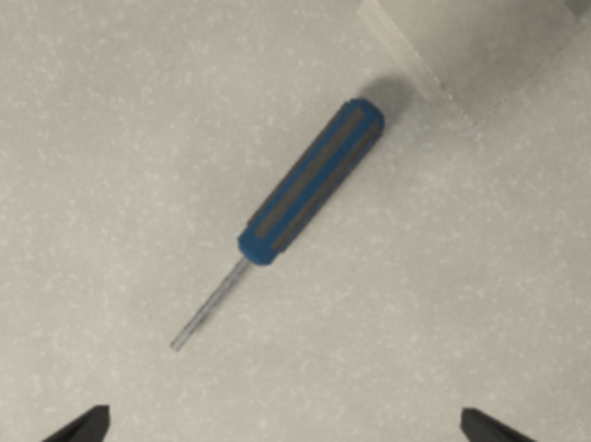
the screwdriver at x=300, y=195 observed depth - 22.9 cm
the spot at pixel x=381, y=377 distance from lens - 25.6 cm
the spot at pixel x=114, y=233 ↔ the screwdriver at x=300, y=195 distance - 8.3 cm
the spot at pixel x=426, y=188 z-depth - 25.0 cm
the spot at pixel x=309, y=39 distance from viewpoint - 24.2 cm
